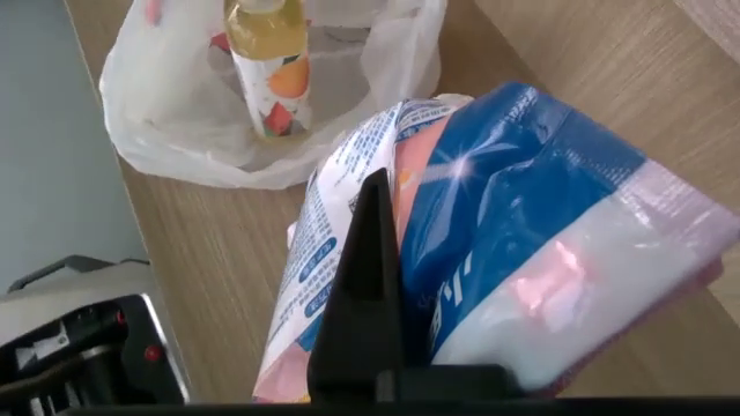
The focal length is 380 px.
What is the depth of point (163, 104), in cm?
35.5
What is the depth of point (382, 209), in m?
0.098
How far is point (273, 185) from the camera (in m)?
0.355
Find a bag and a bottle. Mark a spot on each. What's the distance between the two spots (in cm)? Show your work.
Bag: at (178, 125), depth ~ 34.1 cm
Bottle: at (266, 22), depth ~ 28.2 cm
Gap in the image plane ~ 11.6 cm
Depth gap = 34.1 - 28.2 = 5.9 cm
Total distance = sqrt(gap in the image plane**2 + depth gap**2) = sqrt(11.6**2 + 5.9**2) = 13.0 cm
